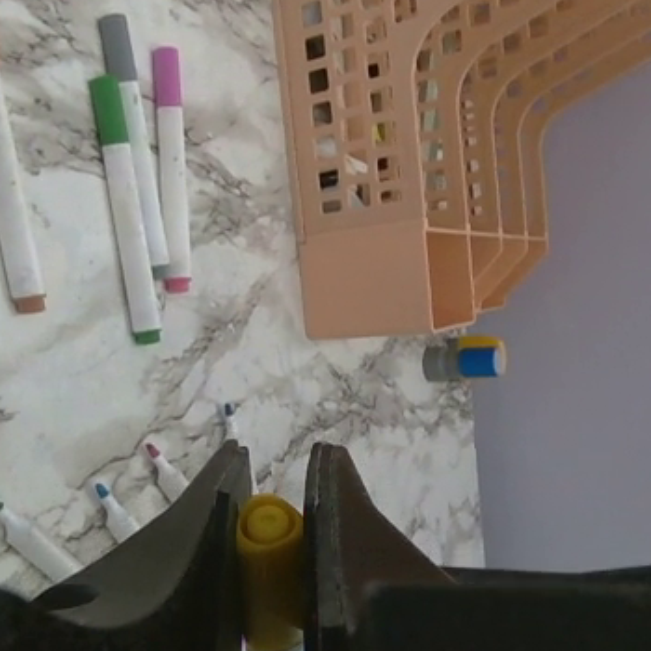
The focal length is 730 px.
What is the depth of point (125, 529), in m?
0.325
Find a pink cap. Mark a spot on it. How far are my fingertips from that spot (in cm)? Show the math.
Where the fingertips would meet: at (282, 459), depth ≈ 14.9 cm
Pink cap: at (168, 75), depth ≈ 36.2 cm
Forward = object depth − fingertip depth = 36.2 − 14.9 = 21.3 cm
Right of the fingertips ≈ -6.7 cm
Down from the fingertips ≈ -16.5 cm
Total distance = √(forward² + right² + down²) = √(21.3² + (-6.7)² + (-16.5)²) = 27.8 cm
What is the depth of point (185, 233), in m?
0.364
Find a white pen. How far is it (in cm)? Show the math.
Pixel: (114, 25)
Edges: (111, 15), (161, 276)
Span in pixels = √((161 − 111)² + (276 − 15)²) = 266 px
Physical span ≈ 12.1 cm
Distance = focal length × physical span ÷ span in pixels = 730 × 12.1 ÷ 266 = 33.2 cm
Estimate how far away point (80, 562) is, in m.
0.302
